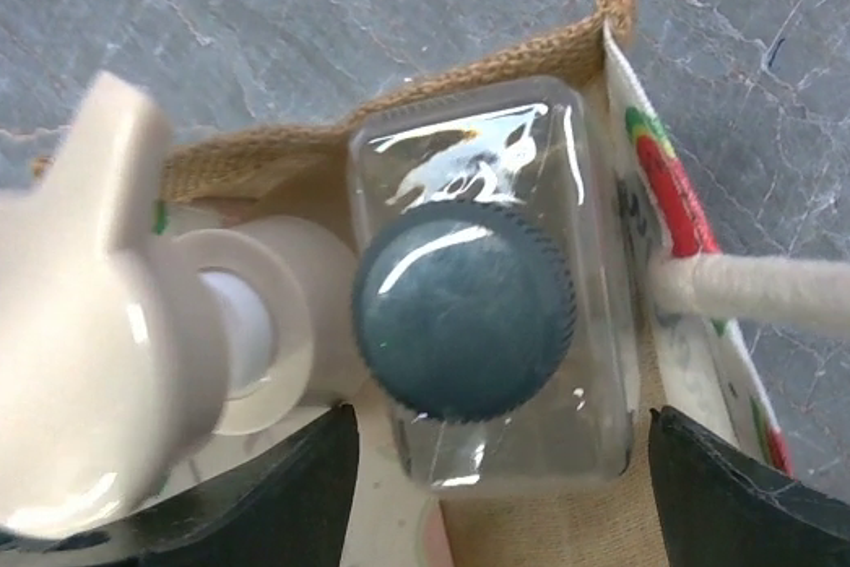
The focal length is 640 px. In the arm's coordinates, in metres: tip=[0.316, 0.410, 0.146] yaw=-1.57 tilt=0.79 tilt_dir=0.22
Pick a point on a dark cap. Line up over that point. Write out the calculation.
Dark cap: at (468, 312)
Going straight down, the gripper lands at: (500, 426)
Error right in the image ≈ 0.006 m, ignoring height (the point only appears left of the landing spot because of the viewpoint)
Error up in the image ≈ 0.030 m
Image right, in the arm's axes = (cos(yaw), sin(yaw)) = (cos(-1.57), sin(-1.57)) = (0.001, -1.000)
Image up, in the arm's axes = (-sin(yaw), cos(yaw)) = (1.000, 0.001)
Move = error right × image right + error up × image up = 0.006 × (0.001, -1.000) + 0.030 × (1.000, 0.001) = (0.030, -0.006) m
Target = tip + move = (0.316, 0.410) + (0.030, -0.006) = (0.346, 0.404) m
Distance to move = √(0.030² + (-0.006)²) = 0.031 m
Lined up before moving (within 0.02 m)? 0.031 ≥ 0.02, so no
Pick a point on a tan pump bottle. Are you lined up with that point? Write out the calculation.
Tan pump bottle: at (103, 304)
Going straight down, the gripper lands at: (500, 426)
Error right in the image ≈ -0.033 m
Error up in the image ≈ 0.032 m
Image right, in the arm's axes = (cos(yaw), sin(yaw)) = (cos(-1.57), sin(-1.57)) = (0.001, -1.000)
Image up, in the arm's axes = (-sin(yaw), cos(yaw)) = (1.000, 0.001)
Move = error right × image right + error up × image up = -0.033 × (0.001, -1.000) + 0.032 × (1.000, 0.001) = (0.032, 0.033) m
Target = tip + move = (0.316, 0.410) + (0.032, 0.033) = (0.348, 0.443) m
Distance to move = √(0.032² + 0.033²) = 0.046 m
Lined up (within 0.02 m)? 0.046 ≥ 0.02, so no
